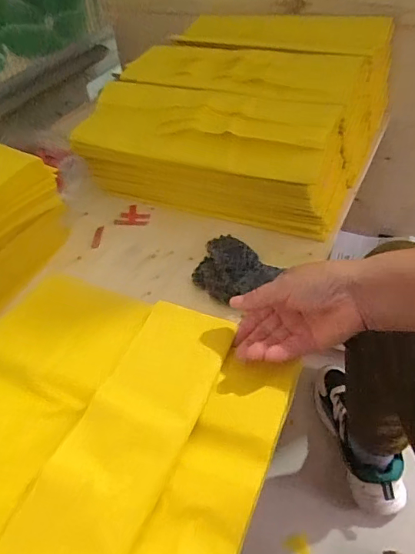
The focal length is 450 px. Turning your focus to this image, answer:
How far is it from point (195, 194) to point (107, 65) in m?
0.638

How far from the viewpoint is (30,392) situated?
0.392 m

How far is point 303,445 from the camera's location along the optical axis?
0.826 metres

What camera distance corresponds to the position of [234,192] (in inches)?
23.48

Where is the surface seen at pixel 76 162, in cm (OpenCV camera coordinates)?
(-22.0, -19.2, 75.1)

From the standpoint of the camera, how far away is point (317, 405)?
2.813ft

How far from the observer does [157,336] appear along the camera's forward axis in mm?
416

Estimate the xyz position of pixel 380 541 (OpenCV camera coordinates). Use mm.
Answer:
(269, 408, 721)

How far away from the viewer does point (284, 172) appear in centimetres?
52.8

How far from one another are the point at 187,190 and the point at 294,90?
201 millimetres

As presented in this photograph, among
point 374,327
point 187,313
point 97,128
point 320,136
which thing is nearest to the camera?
point 374,327

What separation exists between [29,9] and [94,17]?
19.5 cm

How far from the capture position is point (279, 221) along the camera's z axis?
610mm

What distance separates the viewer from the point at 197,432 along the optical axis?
0.362 meters

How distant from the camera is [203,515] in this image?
32.9cm

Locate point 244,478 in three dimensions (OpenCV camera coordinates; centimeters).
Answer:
(2.8, 14.8, 34.4)

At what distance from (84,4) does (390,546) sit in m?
1.138

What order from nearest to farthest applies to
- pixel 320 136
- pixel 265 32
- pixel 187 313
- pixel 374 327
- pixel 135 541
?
pixel 135 541, pixel 374 327, pixel 187 313, pixel 320 136, pixel 265 32

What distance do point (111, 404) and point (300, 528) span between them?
532 mm

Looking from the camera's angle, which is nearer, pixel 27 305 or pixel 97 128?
pixel 27 305

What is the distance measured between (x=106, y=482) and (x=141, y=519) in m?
0.035

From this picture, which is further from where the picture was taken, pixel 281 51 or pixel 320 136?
pixel 281 51

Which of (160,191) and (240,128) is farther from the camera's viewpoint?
(160,191)
